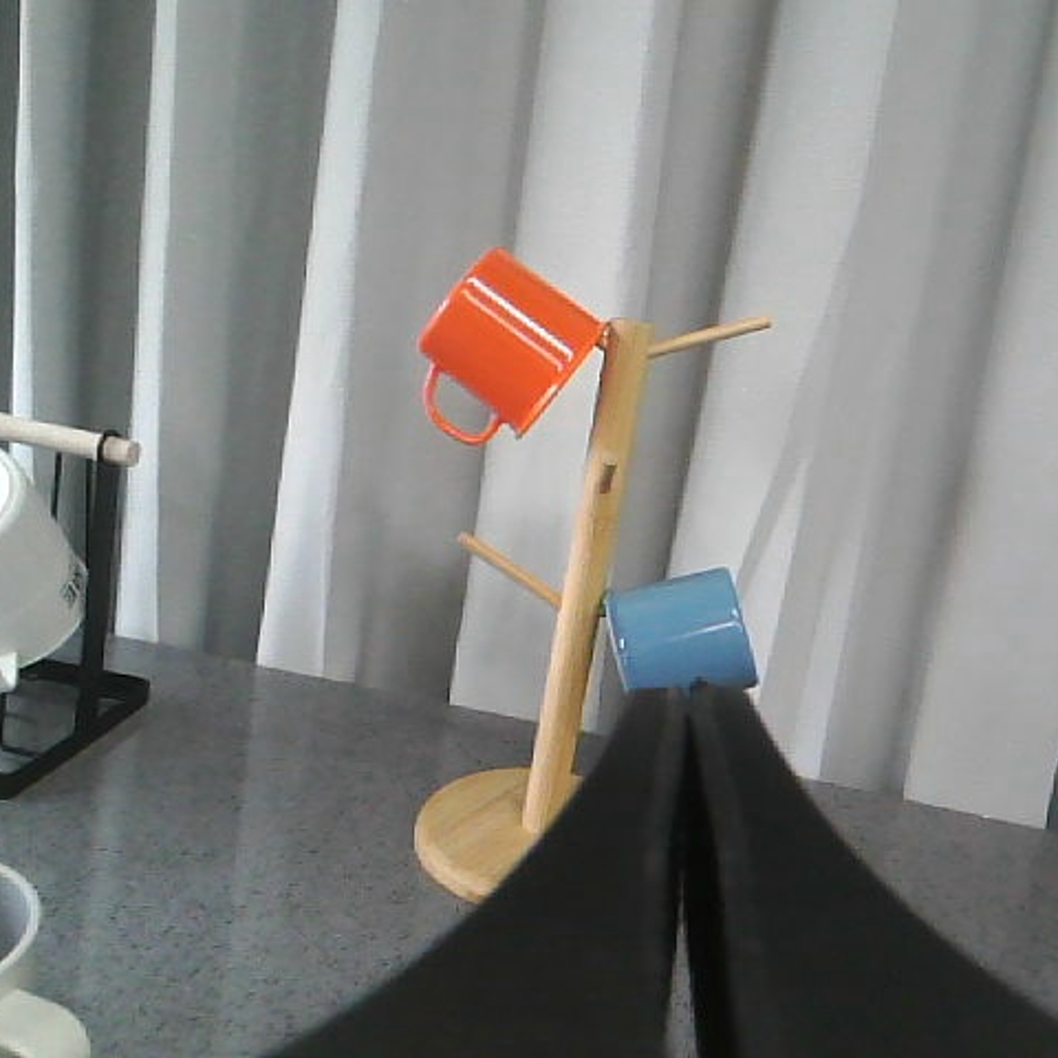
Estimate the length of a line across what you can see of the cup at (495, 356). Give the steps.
Physical size ~ 6.8 cm
Edge pixels: (437, 313), (552, 398)
Size in pixels = sqrt((552 - 437)**2 + (398 - 313)**2) = 143 px
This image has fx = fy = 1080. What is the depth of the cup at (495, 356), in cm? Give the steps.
Distance from the camera = focal length * physical size / size in pixels = 1080 * 6.8 / 143 = 51.4 cm
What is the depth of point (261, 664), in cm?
75.8
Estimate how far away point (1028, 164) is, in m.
0.65
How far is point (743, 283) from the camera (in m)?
0.67
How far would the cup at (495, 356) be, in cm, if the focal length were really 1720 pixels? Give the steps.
Distance from the camera = focal length * physical size / size in pixels = 1720 * 6.8 / 143 = 81.8 cm
